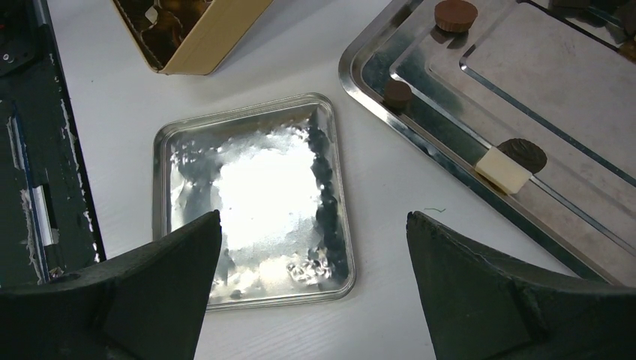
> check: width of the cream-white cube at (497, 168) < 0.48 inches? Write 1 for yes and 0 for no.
0
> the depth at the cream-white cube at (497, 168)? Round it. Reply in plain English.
Estimated at 10 inches.
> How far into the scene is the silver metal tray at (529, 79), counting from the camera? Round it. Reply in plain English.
Its depth is about 11 inches.
